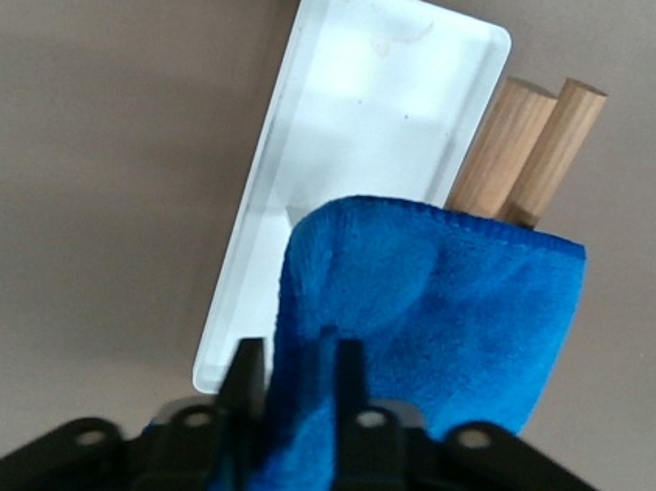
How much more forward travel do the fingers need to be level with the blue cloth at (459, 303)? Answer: 0.010 m
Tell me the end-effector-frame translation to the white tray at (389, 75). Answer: right: 0.035 m; up: 0.097 m; forward: 0.141 m
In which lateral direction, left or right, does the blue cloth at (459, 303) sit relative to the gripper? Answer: right
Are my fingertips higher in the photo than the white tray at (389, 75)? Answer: no
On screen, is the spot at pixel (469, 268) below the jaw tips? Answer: no
